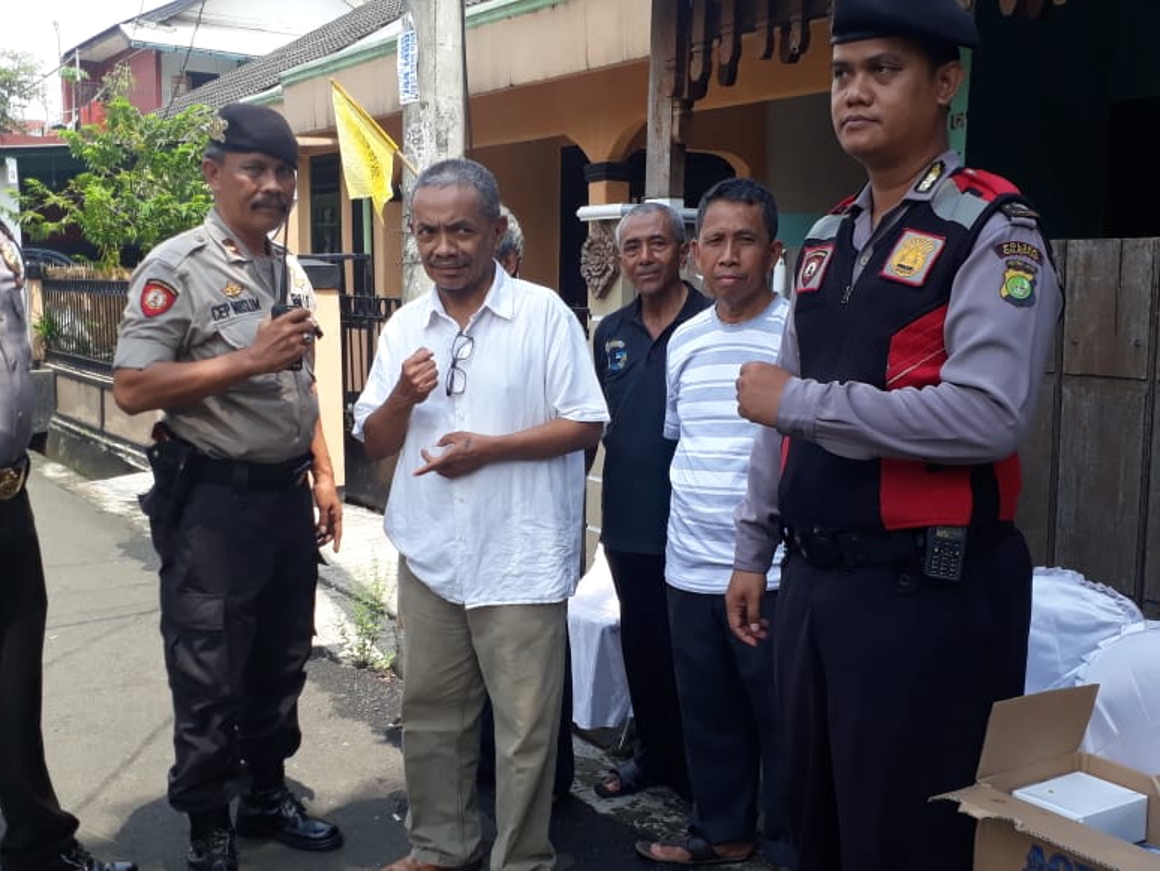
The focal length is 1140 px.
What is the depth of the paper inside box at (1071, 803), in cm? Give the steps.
Edge pixels: (1012, 790), (1146, 839)
Physical span ≈ 26.3 cm
Span in the image = √((1146 − 1012)² + (839 − 790)²) = 143 px
Depth = focal length × physical span / span in the image = 1140 × 26.3 / 143 = 209.7 cm
